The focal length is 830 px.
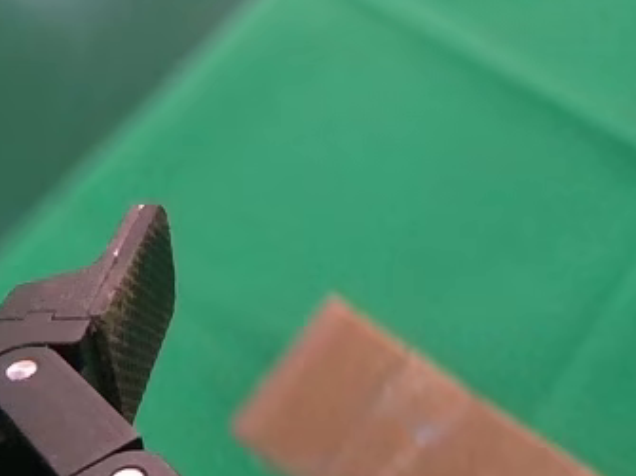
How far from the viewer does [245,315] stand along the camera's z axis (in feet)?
1.666

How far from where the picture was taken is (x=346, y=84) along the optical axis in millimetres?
568

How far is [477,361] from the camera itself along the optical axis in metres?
0.490

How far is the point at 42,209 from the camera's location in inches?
21.34

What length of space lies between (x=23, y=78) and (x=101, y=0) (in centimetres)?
8.1

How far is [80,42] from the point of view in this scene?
1.939ft

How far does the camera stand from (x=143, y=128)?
1.843 ft

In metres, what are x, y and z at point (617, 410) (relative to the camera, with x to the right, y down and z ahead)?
(0.175, 0.100, 0.475)

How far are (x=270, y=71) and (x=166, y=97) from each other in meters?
0.074

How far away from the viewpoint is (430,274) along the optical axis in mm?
513

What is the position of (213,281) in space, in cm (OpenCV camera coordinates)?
(-6.3, 2.6, 51.8)

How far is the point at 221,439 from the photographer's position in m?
0.481

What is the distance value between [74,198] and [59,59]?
11.0cm

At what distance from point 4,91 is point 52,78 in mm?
33

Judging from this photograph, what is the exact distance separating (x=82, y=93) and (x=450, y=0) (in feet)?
0.884

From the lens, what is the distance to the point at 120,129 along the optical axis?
562mm

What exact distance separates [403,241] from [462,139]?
0.085 metres

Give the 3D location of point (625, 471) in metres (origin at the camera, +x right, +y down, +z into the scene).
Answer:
(0.174, 0.132, 0.462)
